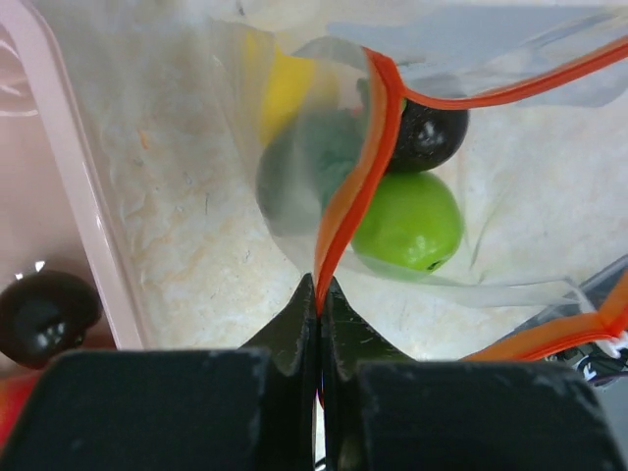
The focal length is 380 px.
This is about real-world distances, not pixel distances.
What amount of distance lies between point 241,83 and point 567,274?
1.374 ft

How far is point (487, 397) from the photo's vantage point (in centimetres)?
3.2

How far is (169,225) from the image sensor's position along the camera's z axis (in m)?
0.312

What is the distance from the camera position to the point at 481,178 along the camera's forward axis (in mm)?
391

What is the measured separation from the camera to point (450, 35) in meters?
0.365

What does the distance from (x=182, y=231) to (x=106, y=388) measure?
30.0 centimetres

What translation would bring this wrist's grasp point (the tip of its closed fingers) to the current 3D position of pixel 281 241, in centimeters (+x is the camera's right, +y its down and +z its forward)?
(-3.4, -1.4, 19.0)

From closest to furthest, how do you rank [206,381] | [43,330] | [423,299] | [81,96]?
[206,381], [43,330], [81,96], [423,299]

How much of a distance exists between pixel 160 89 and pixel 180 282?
15.5cm

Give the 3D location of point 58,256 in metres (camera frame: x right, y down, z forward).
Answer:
(-0.201, 0.016, 0.292)

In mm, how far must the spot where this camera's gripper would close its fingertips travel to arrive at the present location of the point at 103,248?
100

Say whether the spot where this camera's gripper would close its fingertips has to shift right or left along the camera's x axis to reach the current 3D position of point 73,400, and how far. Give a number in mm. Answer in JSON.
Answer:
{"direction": "left", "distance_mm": 21}

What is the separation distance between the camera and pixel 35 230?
28.5cm

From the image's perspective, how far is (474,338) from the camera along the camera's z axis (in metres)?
0.425

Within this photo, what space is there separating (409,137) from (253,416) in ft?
0.687

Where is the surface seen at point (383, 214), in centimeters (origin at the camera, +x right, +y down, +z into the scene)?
(4.0, -1.4, 24.1)

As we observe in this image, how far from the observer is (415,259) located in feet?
0.776

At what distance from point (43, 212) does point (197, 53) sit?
0.551 ft

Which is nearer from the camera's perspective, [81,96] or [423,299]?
[81,96]

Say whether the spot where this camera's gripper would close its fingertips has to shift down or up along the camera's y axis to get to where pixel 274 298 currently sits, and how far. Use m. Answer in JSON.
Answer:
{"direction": "down", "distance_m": 0.038}

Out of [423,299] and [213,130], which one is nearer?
[213,130]

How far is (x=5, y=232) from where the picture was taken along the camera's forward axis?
10.98 inches

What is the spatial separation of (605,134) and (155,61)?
0.473 metres

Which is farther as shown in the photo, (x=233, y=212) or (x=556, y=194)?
(x=556, y=194)

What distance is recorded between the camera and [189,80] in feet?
0.979

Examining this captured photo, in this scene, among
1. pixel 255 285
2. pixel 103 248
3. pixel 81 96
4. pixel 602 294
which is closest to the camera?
pixel 103 248

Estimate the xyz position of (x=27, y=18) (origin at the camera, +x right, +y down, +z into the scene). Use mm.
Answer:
(-114, -85, 148)
